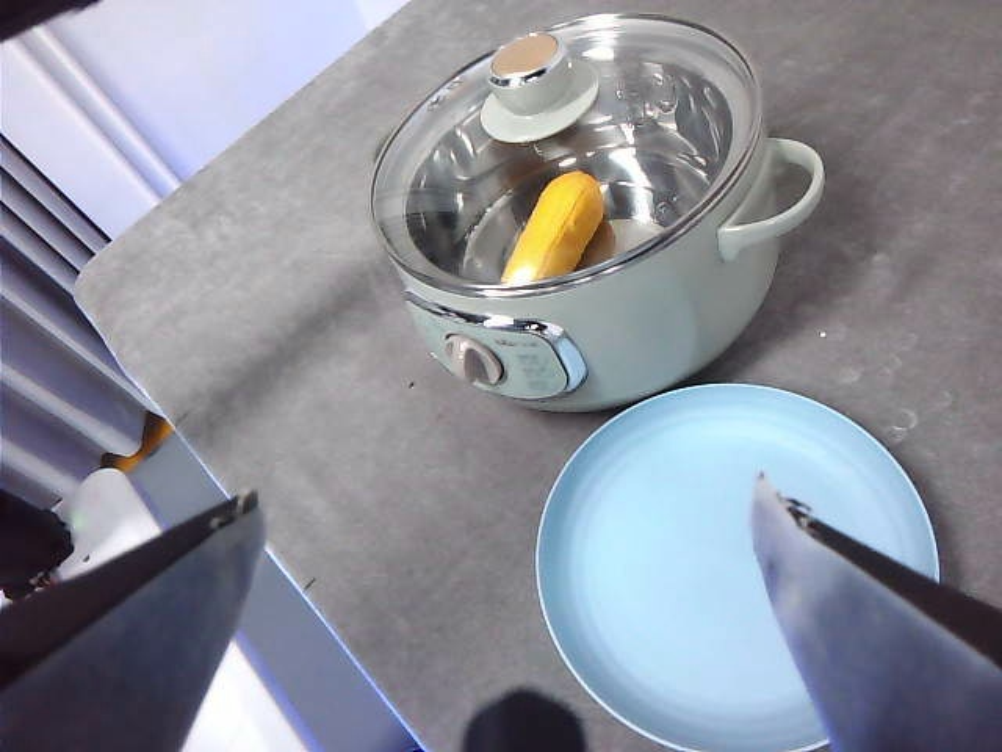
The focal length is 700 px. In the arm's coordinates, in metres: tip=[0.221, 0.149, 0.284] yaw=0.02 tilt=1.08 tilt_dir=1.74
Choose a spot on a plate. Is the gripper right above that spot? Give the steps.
Plate: pixel (736, 564)
Going straight down, the gripper lands: below the image
Error right in the image ≈ 0.055 m
Error up in the image ≈ 0.099 m
Image right, in the arm's axes = (cos(yaw), sin(yaw)) = (cos(0.02), sin(0.02)) = (1.000, 0.020)
Image up, in the arm's axes = (-sin(yaw), cos(yaw)) = (-0.020, 1.000)
Move = error right × image right + error up × image up = 0.055 × (1.000, 0.020) + 0.099 × (-0.020, 1.000) = (0.053, 0.100) m
Target = tip + move = (0.221, 0.149) + (0.053, 0.100) = (0.274, 0.249) m
Distance to move = √(0.053² + 0.100²) = 0.113 m
Lined up (within 0.02 m)? 0.113 ≥ 0.02, so no
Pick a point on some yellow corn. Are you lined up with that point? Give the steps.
Yellow corn: pixel (555, 227)
Going straight down, the gripper lands: below the image
Error right in the image ≈ -0.019 m
Error up in the image ≈ 0.305 m
Image right, in the arm's axes = (cos(yaw), sin(yaw)) = (cos(0.02), sin(0.02)) = (1.000, 0.020)
Image up, in the arm's axes = (-sin(yaw), cos(yaw)) = (-0.020, 1.000)
Move = error right × image right + error up × image up = -0.019 × (1.000, 0.020) + 0.305 × (-0.020, 1.000) = (-0.025, 0.305) m
Target = tip + move = (0.221, 0.149) + (-0.025, 0.305) = (0.196, 0.454) m
Distance to move = √((-0.025)² + 0.305²) = 0.306 m
Lined up (within 0.02 m)? 0.306 ≥ 0.02, so no
